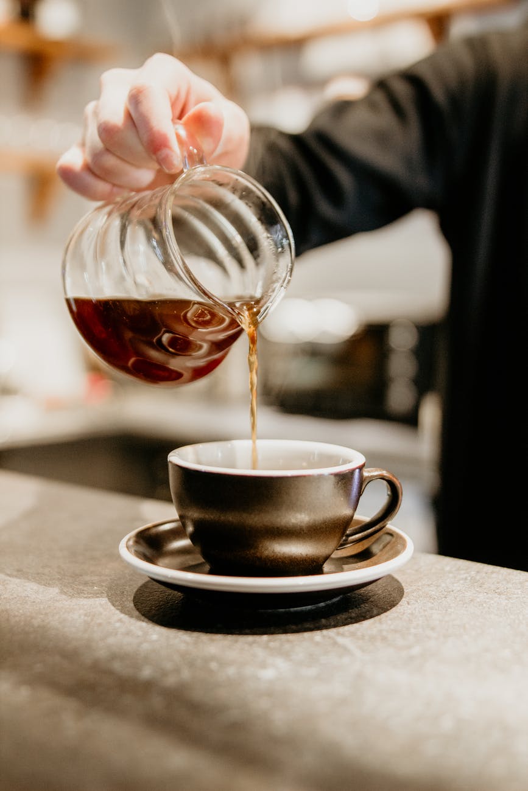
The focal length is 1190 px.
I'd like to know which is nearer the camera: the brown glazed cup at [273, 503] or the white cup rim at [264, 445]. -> brown glazed cup
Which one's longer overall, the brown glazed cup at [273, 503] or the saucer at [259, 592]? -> saucer
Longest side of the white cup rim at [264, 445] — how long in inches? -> 4.3
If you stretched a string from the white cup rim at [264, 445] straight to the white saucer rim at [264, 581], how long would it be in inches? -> 5.6
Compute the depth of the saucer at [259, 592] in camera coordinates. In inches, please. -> 22.6
